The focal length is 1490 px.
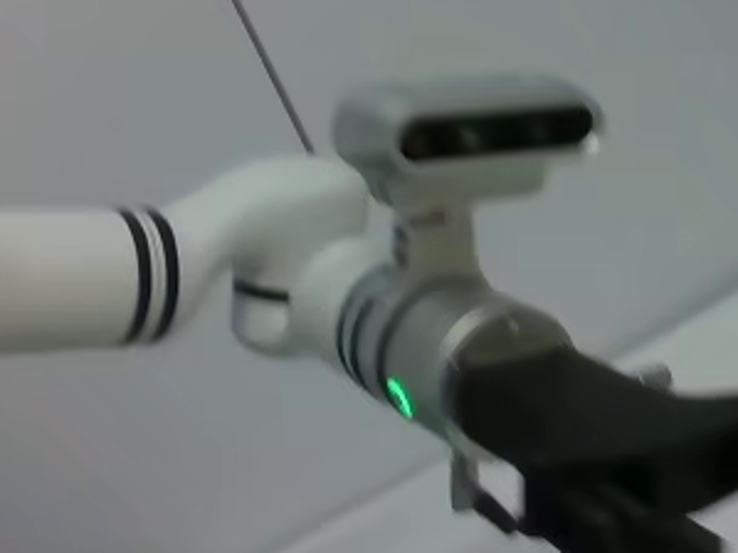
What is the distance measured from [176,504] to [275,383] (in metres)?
0.093

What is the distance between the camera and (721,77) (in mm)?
1009

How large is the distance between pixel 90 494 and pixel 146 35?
0.277 m

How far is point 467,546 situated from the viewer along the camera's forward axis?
84.9cm

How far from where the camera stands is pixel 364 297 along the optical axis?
0.587 m

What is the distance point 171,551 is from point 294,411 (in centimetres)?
11.1

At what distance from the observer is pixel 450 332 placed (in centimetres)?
54.3

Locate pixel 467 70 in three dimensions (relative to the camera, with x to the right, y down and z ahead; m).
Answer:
(0.063, -0.133, 0.958)

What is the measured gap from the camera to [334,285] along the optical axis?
60.7 cm

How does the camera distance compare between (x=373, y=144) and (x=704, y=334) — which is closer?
(x=373, y=144)

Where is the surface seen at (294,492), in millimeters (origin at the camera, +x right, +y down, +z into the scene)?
(-46, 136, 968)

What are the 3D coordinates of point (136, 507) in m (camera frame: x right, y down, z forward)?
(-0.139, 0.139, 0.944)

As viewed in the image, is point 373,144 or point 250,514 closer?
point 373,144

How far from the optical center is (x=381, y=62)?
940 mm

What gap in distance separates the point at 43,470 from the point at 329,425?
17.2cm

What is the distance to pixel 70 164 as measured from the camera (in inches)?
35.45

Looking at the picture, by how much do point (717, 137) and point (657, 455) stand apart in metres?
0.591

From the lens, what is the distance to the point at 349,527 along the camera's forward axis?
3.131 ft

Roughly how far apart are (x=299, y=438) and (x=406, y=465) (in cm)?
7.3

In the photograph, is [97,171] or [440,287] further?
[97,171]

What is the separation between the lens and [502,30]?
3.148 feet
